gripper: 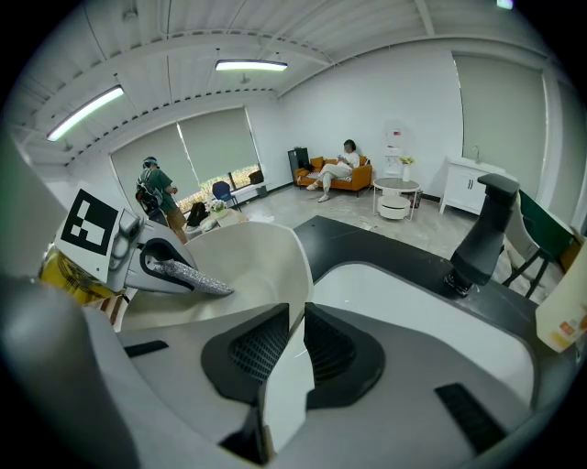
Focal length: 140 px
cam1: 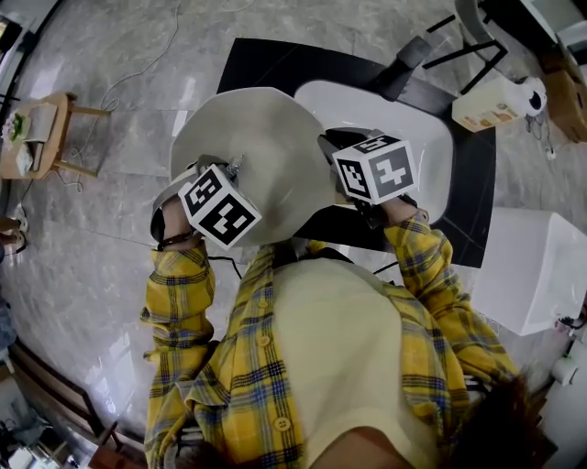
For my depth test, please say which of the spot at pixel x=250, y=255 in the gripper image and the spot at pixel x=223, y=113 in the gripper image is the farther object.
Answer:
The spot at pixel x=223, y=113 in the gripper image
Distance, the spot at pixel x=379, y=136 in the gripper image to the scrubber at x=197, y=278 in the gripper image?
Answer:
Roughly 3.1 meters
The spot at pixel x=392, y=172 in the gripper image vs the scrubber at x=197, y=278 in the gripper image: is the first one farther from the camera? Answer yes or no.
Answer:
Yes
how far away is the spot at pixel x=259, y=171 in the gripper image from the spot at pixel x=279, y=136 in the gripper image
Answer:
Roughly 1.2 meters
